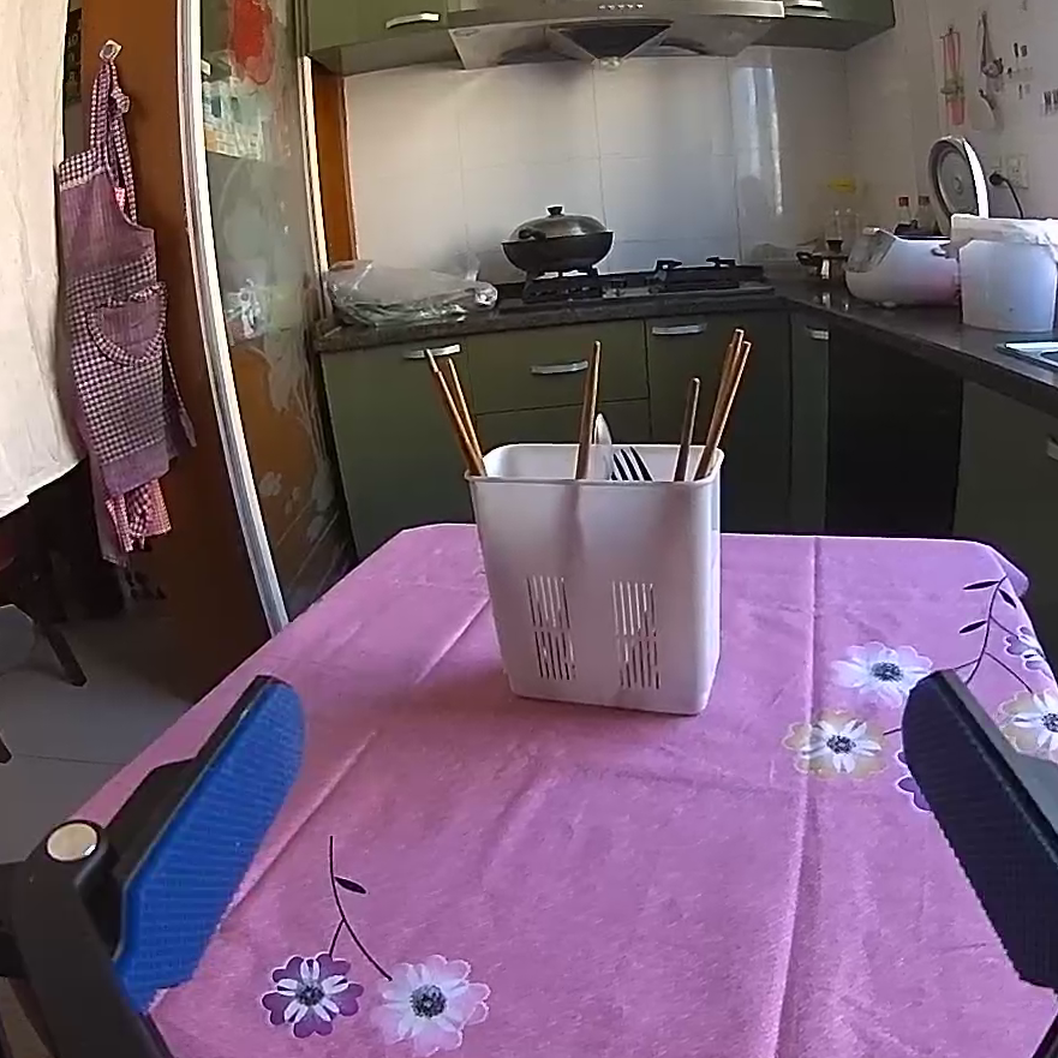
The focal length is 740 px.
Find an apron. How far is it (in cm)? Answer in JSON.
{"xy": [123, 398], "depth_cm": 123.8}
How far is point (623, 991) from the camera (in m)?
0.26
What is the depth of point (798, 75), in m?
2.21
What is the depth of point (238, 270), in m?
1.44
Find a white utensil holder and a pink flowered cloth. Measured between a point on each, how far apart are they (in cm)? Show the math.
White utensil holder: at (603, 577), depth ≈ 42.0 cm
Pink flowered cloth: at (537, 972), depth ≈ 27.4 cm
Offset across the image ≈ 16.4 cm
Depth offset = 42.0 − 27.4 = 14.6 cm
Distance = √(offset across the image² + depth offset²) = √(16.4² + 14.6²) = 22.0 cm
